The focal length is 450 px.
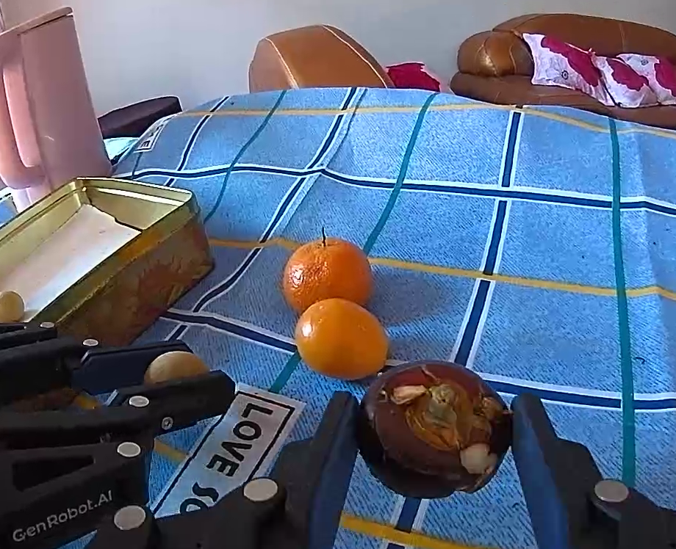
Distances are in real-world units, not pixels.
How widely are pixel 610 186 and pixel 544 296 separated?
0.11 metres

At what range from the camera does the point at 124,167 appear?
0.47m

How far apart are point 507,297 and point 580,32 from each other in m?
2.80

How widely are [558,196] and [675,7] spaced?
375.2 cm

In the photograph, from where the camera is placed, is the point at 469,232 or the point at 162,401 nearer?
the point at 162,401

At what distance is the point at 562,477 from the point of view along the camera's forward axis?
72mm

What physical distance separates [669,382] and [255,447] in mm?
186

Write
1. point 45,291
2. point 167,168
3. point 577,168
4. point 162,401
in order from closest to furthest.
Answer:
1. point 162,401
2. point 577,168
3. point 45,291
4. point 167,168

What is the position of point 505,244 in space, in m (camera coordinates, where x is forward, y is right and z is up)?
(0.263, 0.102, 0.019)

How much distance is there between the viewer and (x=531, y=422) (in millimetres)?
93

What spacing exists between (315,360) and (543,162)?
21.3 centimetres

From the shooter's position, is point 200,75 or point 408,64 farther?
point 200,75

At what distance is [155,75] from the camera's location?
219.4 cm

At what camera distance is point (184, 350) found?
0.615 ft

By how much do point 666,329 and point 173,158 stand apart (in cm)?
44.5

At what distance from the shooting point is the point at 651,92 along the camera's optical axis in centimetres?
195.2

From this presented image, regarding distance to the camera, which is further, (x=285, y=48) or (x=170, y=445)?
(x=285, y=48)

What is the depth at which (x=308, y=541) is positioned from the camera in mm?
68

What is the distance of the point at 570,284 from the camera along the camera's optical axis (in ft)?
0.75

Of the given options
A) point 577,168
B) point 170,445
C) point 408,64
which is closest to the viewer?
point 170,445

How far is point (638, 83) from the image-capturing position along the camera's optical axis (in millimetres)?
1927

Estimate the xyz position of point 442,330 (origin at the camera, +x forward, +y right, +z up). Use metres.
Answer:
(0.218, 0.051, -0.028)

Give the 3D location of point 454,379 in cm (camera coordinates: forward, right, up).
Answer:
(11.0, 2.9, -2.7)
